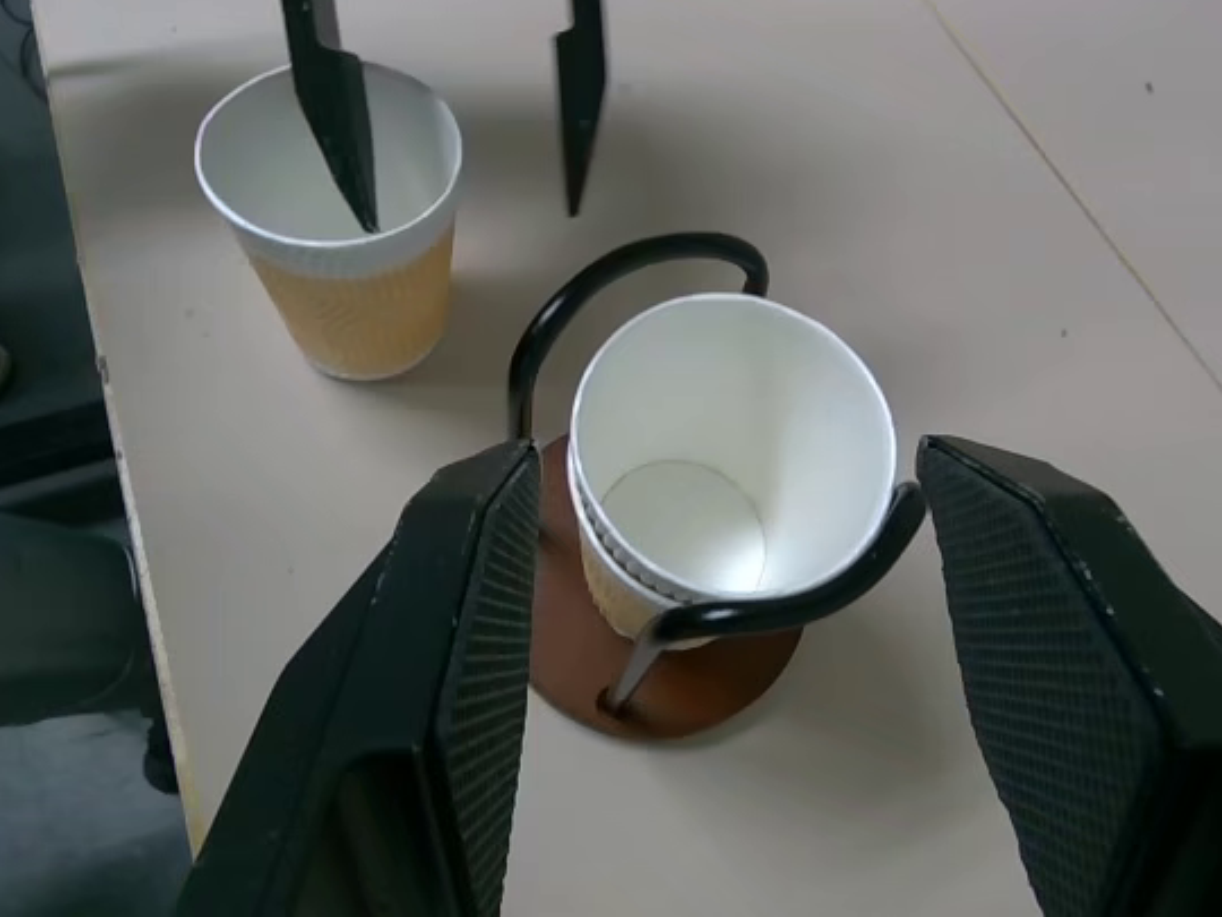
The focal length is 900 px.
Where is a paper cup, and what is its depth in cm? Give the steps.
Location: (363, 300)
Edge pixels: (256, 269), (461, 144)
Size in pixels = √((461 - 256)² + (269 - 144)²) = 240 px
Physical size ≈ 6.7 cm
Depth = focal length × physical size / size in pixels = 900 × 6.7 / 240 = 25.1 cm
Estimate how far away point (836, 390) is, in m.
0.228
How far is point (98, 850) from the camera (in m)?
0.831
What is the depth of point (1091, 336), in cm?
37.4
